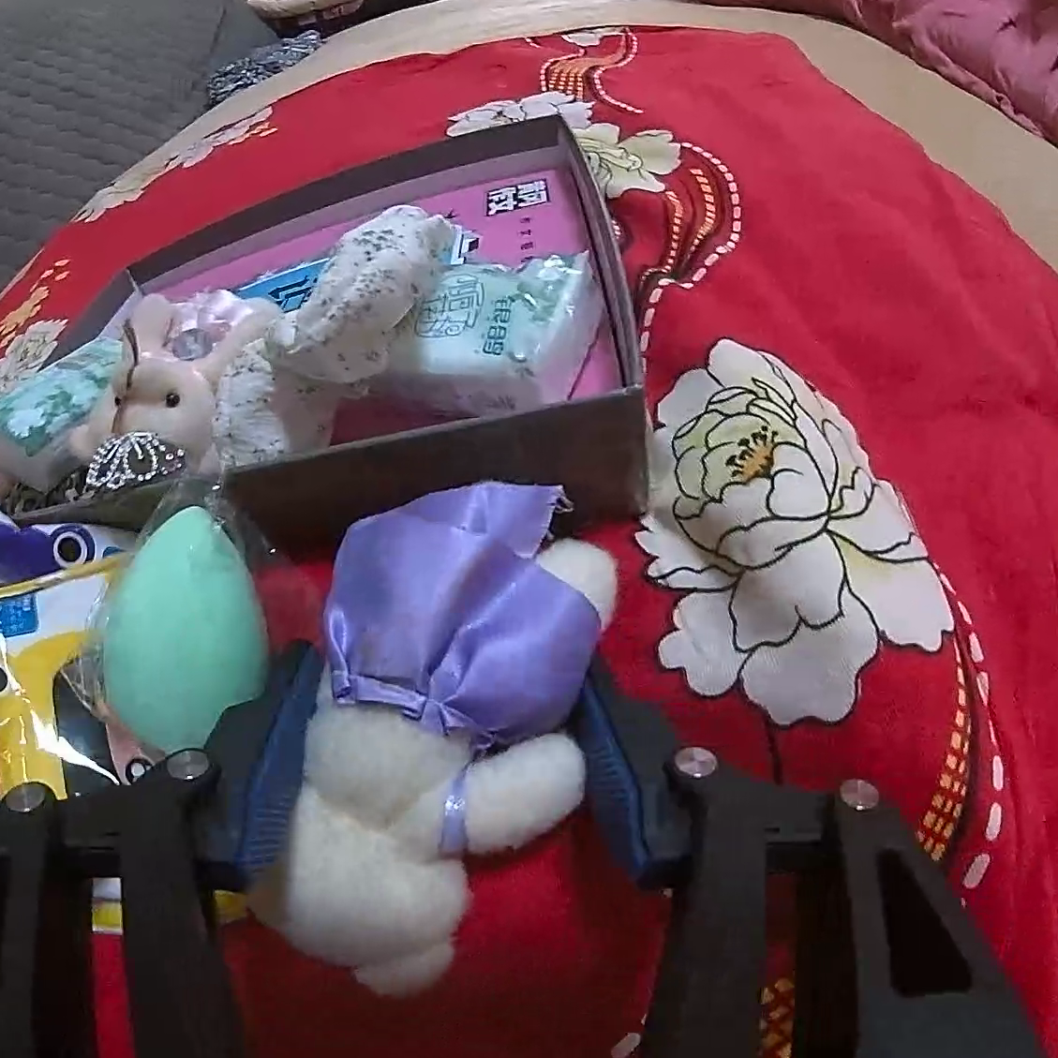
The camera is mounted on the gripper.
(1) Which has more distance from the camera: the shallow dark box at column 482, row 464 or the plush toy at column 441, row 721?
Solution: shallow dark box
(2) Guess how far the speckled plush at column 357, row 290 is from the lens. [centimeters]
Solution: 12.0
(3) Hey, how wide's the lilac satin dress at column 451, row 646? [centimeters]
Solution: 5.3
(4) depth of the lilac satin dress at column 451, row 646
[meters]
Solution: 0.095
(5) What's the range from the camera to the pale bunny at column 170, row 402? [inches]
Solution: 6.6
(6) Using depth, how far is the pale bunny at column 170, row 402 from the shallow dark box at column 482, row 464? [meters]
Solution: 0.108
